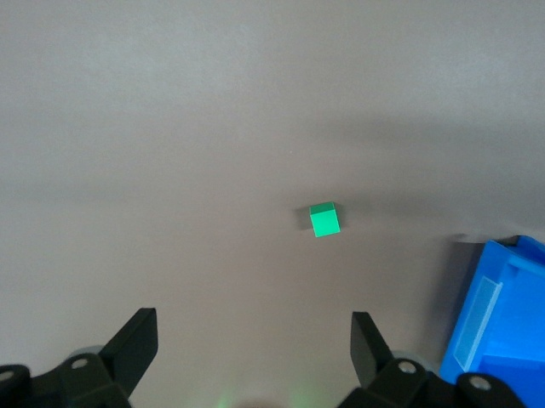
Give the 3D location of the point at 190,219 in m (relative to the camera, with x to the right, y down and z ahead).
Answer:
(-0.126, 0.018, 0.489)

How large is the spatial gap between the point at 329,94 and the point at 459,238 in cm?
28.3

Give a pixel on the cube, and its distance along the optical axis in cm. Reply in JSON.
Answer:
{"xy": [324, 219], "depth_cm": 44.8}

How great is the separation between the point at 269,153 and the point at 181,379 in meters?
0.441

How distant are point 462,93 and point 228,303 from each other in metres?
0.451

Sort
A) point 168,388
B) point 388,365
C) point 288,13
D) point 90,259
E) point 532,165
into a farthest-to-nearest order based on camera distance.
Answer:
point 168,388
point 90,259
point 532,165
point 288,13
point 388,365

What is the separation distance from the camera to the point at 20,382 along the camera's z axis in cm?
9.6

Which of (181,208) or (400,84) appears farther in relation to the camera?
(181,208)

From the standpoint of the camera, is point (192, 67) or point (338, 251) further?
point (338, 251)

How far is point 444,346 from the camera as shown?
0.548 meters

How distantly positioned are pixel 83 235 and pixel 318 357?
43.2cm

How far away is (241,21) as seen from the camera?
39.9cm

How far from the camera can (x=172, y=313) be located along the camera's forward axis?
546 millimetres

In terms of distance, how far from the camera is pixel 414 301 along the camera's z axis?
52.1cm

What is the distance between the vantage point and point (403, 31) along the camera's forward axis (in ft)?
1.302

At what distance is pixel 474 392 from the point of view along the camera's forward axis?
9.2cm

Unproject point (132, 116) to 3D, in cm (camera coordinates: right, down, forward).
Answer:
(-19.2, -12.4, 44.2)

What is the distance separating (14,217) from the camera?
1.635 feet
